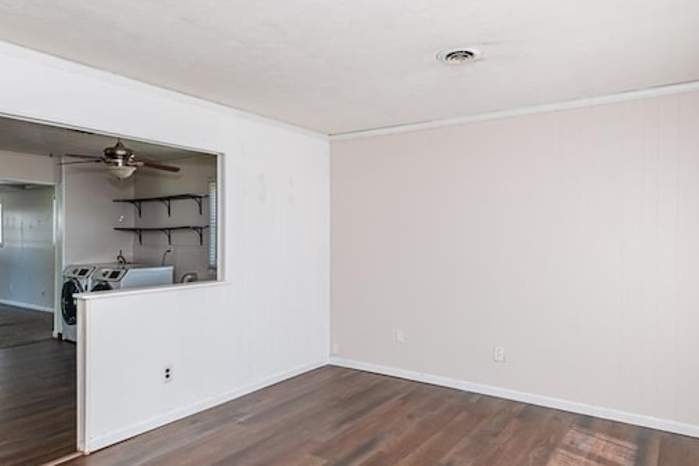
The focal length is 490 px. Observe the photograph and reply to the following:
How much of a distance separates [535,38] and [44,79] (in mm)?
2751

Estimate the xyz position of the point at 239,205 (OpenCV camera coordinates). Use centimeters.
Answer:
(-94, -23, 416)

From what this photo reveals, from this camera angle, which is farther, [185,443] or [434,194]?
[434,194]

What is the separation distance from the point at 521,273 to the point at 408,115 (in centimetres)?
164

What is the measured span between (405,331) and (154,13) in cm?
341

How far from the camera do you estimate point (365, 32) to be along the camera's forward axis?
8.41ft

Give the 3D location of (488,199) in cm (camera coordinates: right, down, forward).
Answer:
(118, -28, 426)

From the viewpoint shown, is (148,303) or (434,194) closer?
(148,303)

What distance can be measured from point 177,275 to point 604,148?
17.6ft

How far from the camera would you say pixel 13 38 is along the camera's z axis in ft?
8.47

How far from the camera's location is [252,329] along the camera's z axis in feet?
14.1

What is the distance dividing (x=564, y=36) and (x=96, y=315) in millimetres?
3195

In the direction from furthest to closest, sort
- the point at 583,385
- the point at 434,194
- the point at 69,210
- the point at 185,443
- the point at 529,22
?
the point at 69,210
the point at 434,194
the point at 583,385
the point at 185,443
the point at 529,22

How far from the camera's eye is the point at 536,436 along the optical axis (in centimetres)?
335

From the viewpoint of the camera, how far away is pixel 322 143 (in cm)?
514

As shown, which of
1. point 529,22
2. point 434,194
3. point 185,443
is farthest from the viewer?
point 434,194

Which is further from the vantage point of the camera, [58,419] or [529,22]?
[58,419]

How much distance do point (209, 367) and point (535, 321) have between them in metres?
2.66

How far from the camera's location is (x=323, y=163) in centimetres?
516

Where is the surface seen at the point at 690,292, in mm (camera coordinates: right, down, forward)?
(2334, 410, 3459)

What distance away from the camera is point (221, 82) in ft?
11.1

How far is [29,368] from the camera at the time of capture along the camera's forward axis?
4.94 m

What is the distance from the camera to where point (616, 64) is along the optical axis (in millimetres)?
3072
